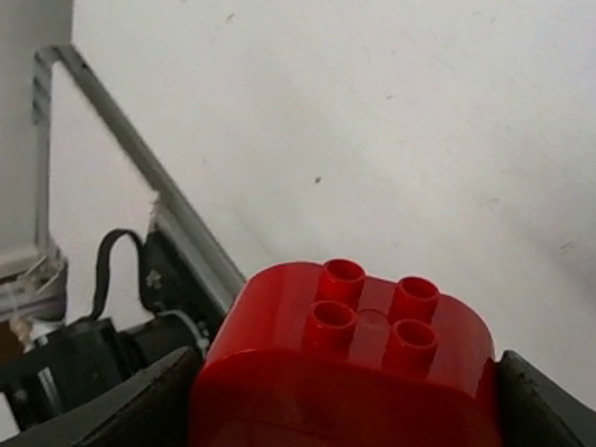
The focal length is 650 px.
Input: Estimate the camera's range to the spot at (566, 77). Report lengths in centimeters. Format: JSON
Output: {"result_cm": 24}
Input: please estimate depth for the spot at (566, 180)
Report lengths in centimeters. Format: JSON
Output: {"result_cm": 25}
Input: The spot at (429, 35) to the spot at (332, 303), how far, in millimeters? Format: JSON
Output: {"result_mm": 201}
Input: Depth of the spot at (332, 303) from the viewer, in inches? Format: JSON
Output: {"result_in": 5}
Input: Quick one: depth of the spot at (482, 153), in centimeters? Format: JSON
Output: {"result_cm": 28}
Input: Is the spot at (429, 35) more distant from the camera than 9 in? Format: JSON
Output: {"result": true}
